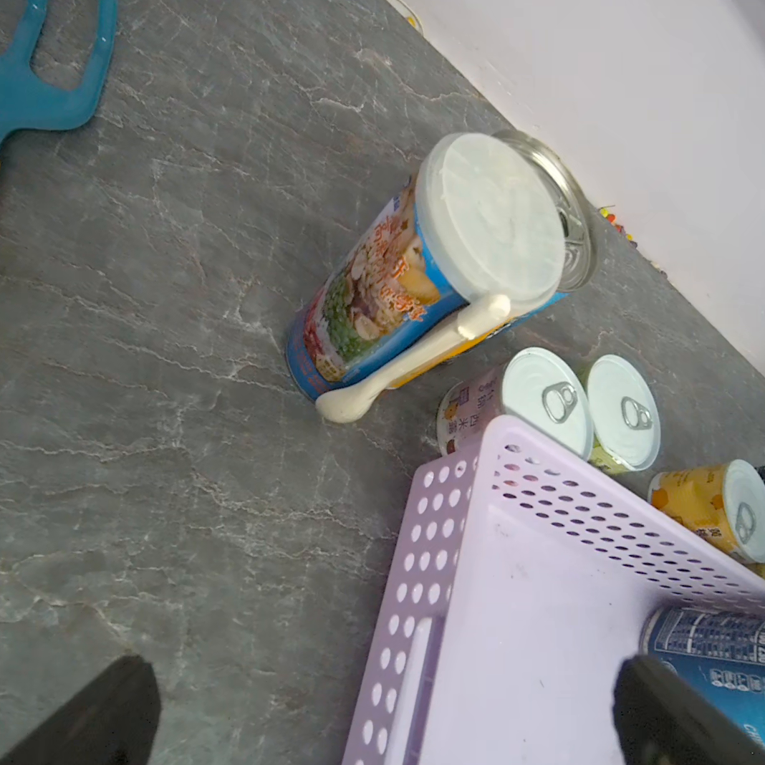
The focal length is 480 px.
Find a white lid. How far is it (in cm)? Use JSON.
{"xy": [483, 203], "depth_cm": 16.9}
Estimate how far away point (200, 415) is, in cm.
24.4
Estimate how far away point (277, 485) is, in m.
0.26
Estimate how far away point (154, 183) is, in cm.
26.2
